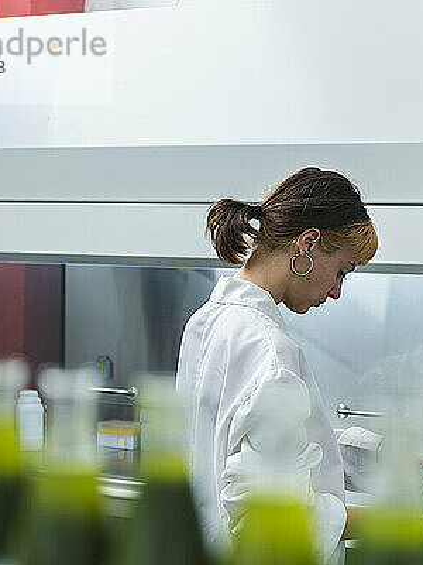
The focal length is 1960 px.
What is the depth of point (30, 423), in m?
1.84
